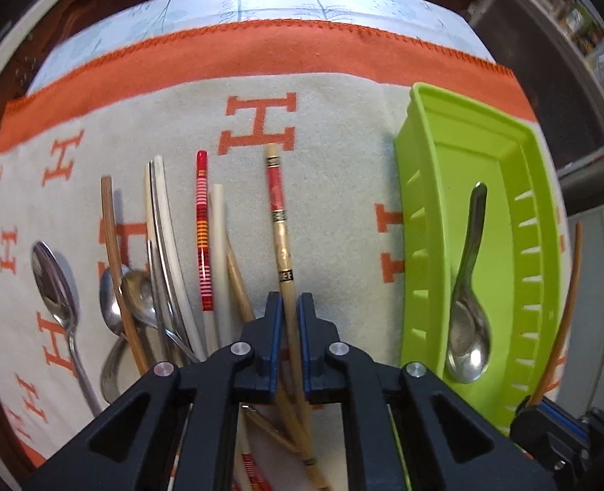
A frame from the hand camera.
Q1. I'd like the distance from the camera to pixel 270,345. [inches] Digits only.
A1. 3.1

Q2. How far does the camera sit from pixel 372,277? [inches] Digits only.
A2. 5.1

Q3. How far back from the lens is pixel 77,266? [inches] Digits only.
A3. 4.6

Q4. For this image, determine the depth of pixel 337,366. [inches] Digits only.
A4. 2.8

